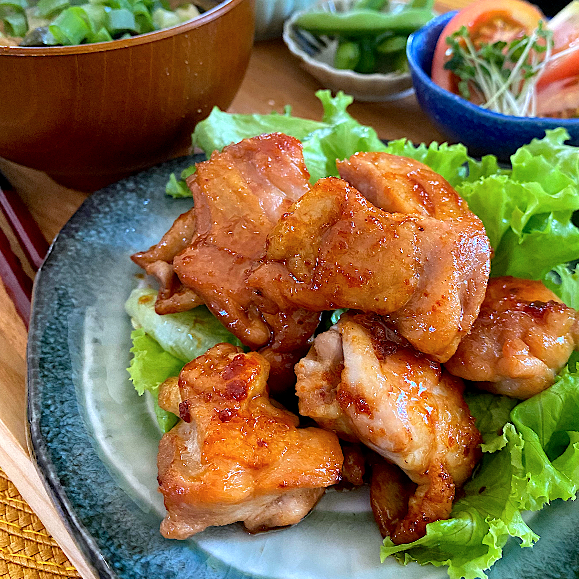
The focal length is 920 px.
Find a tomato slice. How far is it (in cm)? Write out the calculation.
Location: (485, 29)
Edge pixels: (431, 68), (527, 2)
Apparent size = √((527 - 431)² + (68 - 2)²) = 116 px
Physical size ≈ 5.2 cm
Distance = focal length · physical size / apparent size = 920 · 5.2 / 116 = 41.2 cm
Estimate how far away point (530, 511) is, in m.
0.251
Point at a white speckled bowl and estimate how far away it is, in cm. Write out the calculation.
Location: (327, 56)
Edge pixels: (287, 21), (402, 97)
Apparent size = √((402 - 287)² + (97 - 21)²) = 138 px
Physical size ≈ 6.3 cm
Distance = focal length · physical size / apparent size = 920 · 6.3 / 138 = 42.0 cm
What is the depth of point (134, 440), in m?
0.265
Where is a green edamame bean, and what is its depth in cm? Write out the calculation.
Location: (363, 21)
Edge pixels: (296, 25), (432, 16)
Apparent size = √((432 - 296)² + (25 - 16)²) = 136 px
Physical size ≈ 6.3 cm
Distance = focal length · physical size / apparent size = 920 · 6.3 / 136 = 42.6 cm
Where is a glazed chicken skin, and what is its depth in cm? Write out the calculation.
Location: (382, 251)
Edge pixels: (273, 230), (487, 273)
Apparent size = √((487 - 273)² + (273 - 230)²) = 218 px
Physical size ≈ 6.3 cm
Distance = focal length · physical size / apparent size = 920 · 6.3 / 218 = 26.6 cm
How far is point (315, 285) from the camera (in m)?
0.262
